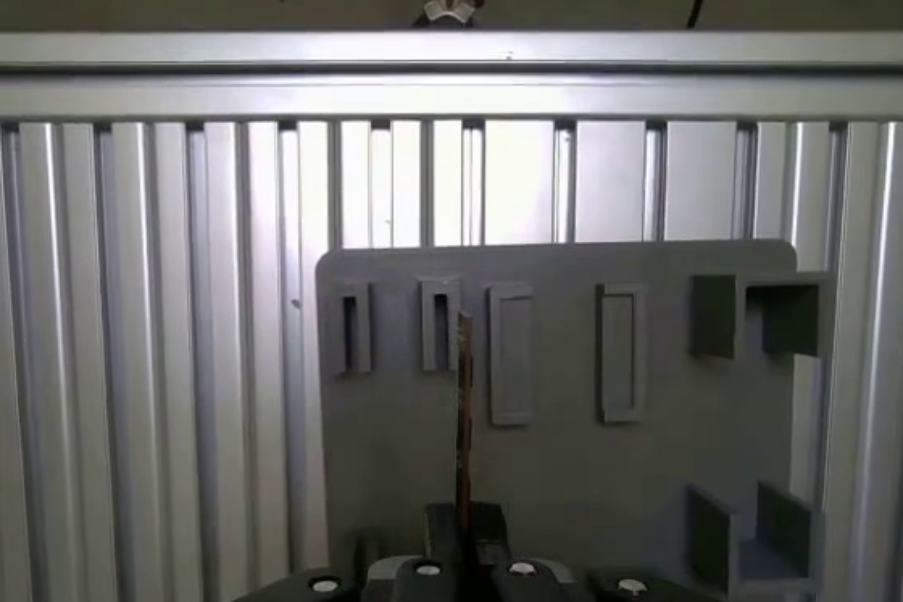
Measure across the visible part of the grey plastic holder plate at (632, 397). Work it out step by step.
Physical size ≈ 20.5 cm
Edge pixels: (323, 418), (789, 418)
Size in the image = 789 - 323 = 466 px
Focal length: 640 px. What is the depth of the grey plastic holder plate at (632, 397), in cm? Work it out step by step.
Distance = focal length × physical size / size in the image = 640 × 20.5 / 466 = 28.2 cm
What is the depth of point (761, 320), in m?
0.273
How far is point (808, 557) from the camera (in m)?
0.247
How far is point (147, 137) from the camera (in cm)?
27.2
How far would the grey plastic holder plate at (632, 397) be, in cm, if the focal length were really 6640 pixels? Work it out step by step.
Distance = focal length × physical size / size in the image = 6640 × 20.5 / 466 = 292.1 cm
